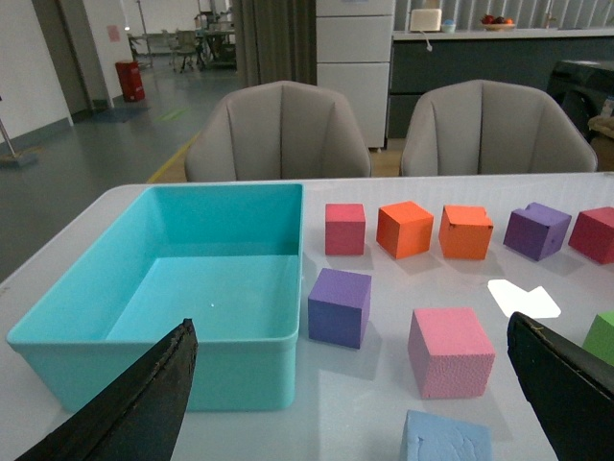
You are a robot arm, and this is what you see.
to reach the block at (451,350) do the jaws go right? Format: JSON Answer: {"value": true}
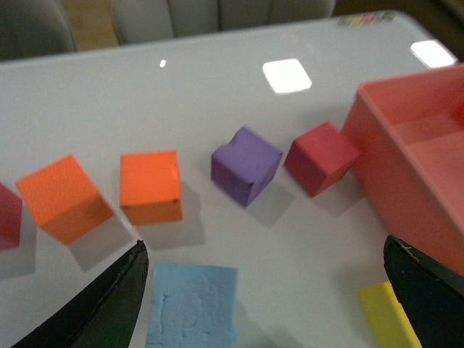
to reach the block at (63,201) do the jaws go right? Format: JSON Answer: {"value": false}
